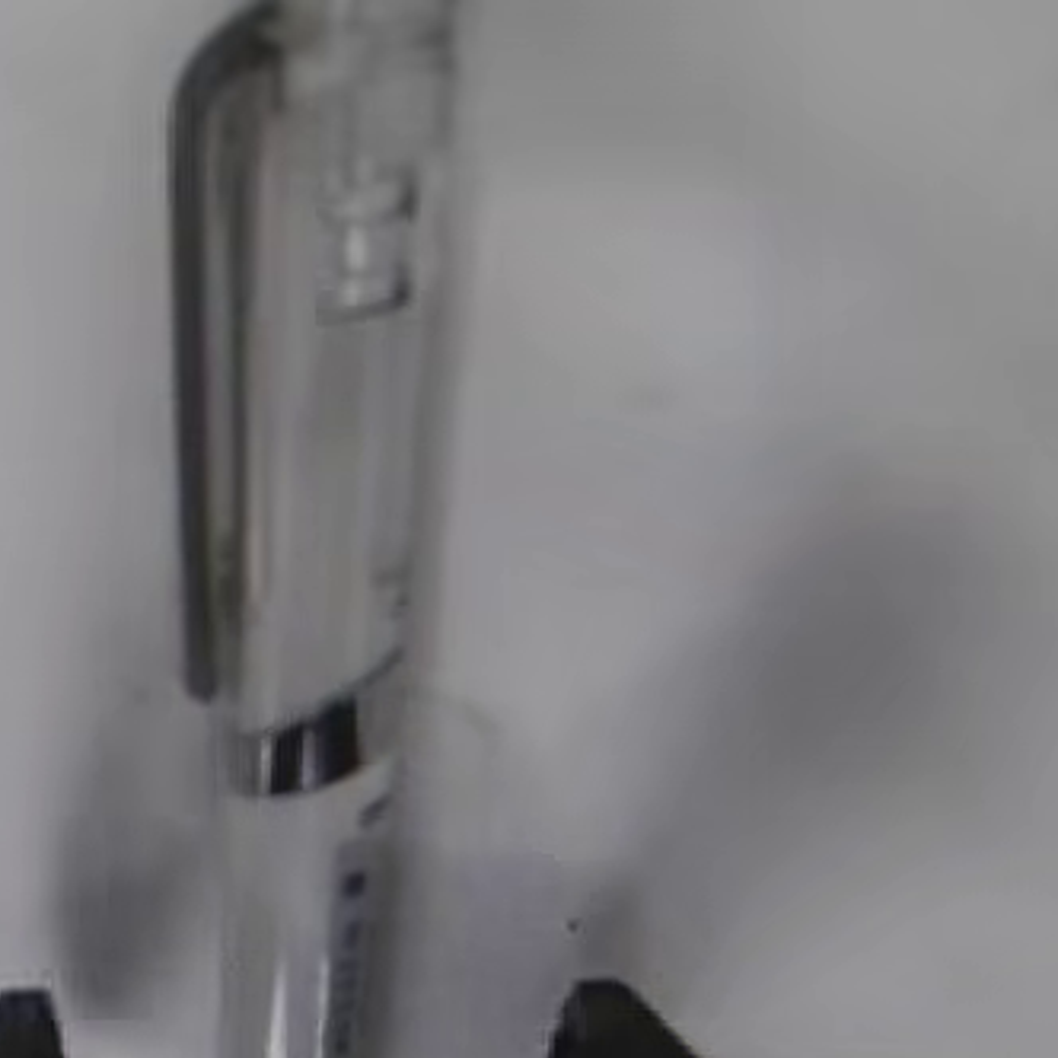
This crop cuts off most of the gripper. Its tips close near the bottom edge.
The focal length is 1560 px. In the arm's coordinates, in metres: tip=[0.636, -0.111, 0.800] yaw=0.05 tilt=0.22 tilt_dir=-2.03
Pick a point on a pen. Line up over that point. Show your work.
Pen: at (310, 119)
Spot straight below the gripper: (297, 1031)
Error right in the picture ≈ 0.000 m
Error up in the picture ≈ 0.068 m
Picture right, in the arm's axes = (cos(yaw), sin(yaw)) = (cos(0.05), sin(0.05)) = (0.999, 0.050)
Picture up, in the arm's axes = (-sin(yaw), cos(yaw)) = (-0.050, 0.999)
Move = error right × picture right + error up × picture up = 0.000 × (0.999, 0.050) + 0.068 × (-0.050, 0.999) = (-0.003, 0.068) m
Goal = tip + move = (0.636, -0.111) + (-0.003, 0.068) = (0.633, -0.043) m
Distance to move = √((-0.003)² + 0.068²) = 0.068 m
Lined up before moving (within 0.02 m)? 0.068 ≥ 0.02, so no
